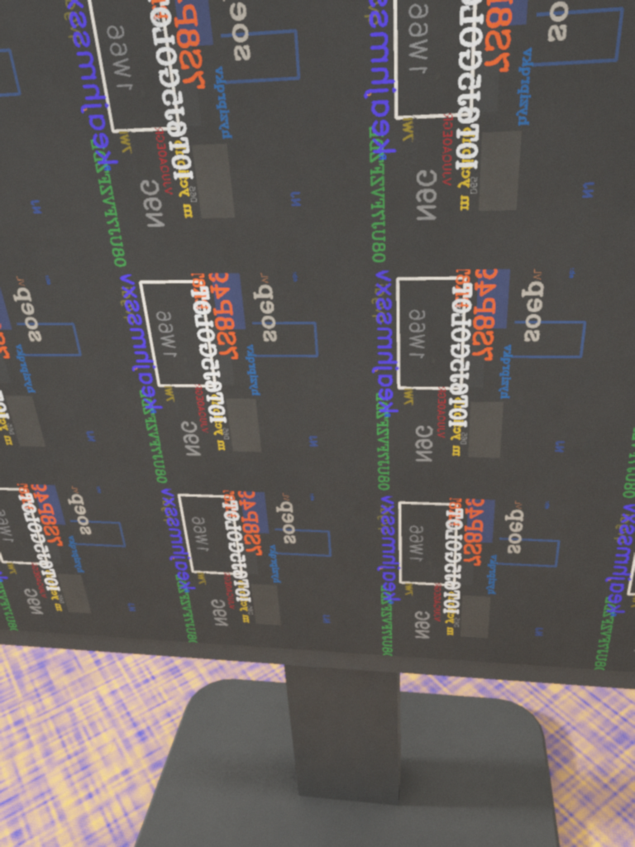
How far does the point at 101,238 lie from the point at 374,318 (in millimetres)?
99

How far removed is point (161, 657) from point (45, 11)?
41.3 centimetres

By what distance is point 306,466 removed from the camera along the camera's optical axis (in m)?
0.29

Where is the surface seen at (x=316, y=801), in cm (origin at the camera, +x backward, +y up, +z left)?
(-40.5, -20.7, 0.1)

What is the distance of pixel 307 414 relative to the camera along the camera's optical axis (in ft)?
0.92

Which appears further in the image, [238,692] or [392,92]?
[238,692]

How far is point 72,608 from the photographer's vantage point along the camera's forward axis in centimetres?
34.9

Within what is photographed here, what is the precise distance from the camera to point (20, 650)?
20.98 inches

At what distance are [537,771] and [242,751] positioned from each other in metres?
0.17

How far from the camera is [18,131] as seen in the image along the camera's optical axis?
9.61 inches

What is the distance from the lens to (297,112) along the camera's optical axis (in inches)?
8.99

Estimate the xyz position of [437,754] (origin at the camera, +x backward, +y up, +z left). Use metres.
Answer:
(-0.426, -0.191, -0.069)

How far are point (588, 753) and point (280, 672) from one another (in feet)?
0.65

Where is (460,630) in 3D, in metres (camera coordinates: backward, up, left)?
(-0.320, -0.090, -0.062)

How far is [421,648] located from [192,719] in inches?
7.78

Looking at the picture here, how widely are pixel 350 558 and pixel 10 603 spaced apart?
169 mm

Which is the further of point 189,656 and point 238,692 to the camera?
point 238,692

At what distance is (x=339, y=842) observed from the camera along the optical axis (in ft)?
1.26

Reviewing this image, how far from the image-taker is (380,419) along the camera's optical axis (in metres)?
0.28

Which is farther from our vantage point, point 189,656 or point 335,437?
point 189,656

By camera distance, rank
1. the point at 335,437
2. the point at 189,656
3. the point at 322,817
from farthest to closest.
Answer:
the point at 322,817
the point at 189,656
the point at 335,437

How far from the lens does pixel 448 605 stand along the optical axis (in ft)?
1.03

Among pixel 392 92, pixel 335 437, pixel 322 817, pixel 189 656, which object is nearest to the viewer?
pixel 392 92
